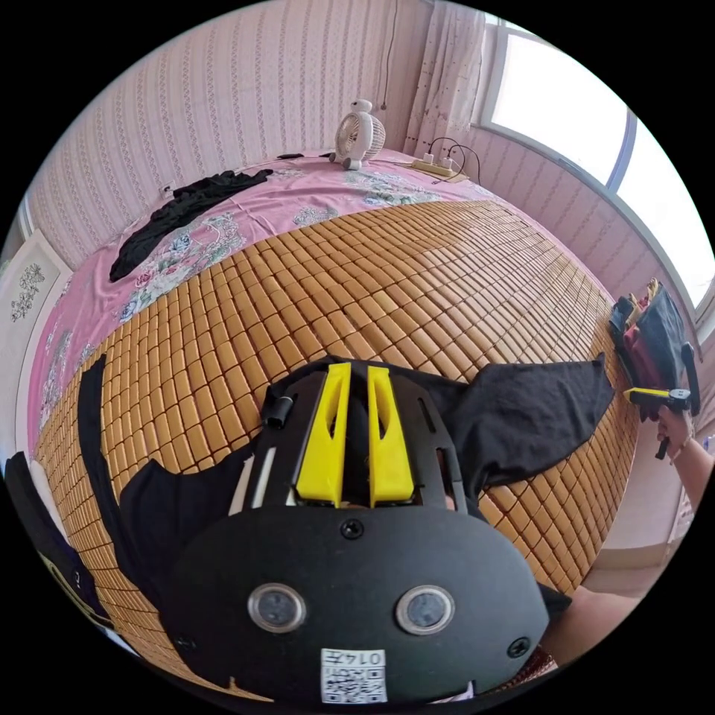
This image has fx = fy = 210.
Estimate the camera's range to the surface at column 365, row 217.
Roughly 490 millimetres.

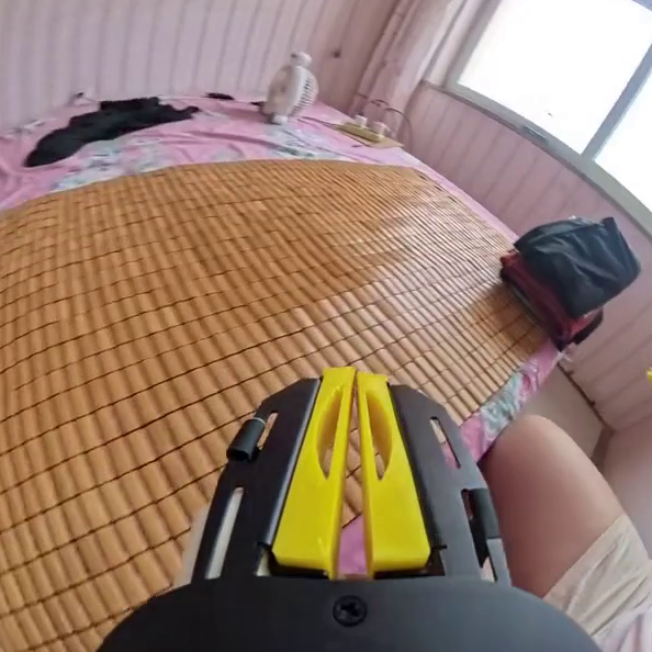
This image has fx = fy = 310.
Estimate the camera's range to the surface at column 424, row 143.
Roughly 2237 millimetres.

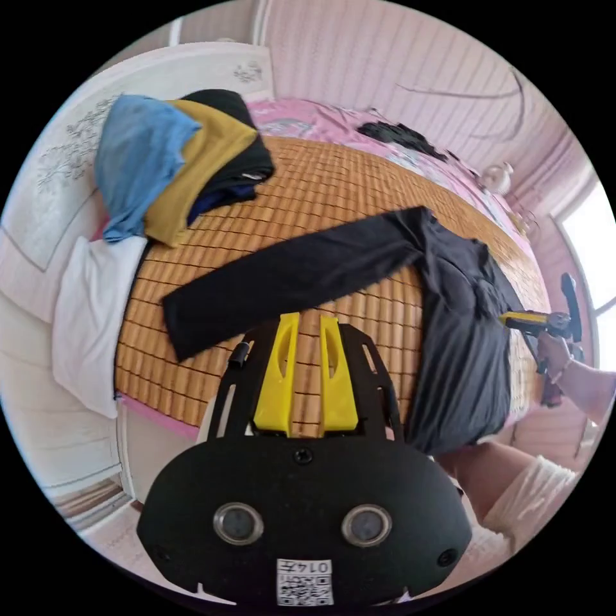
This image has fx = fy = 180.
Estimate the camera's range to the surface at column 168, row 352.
Roughly 280 millimetres.

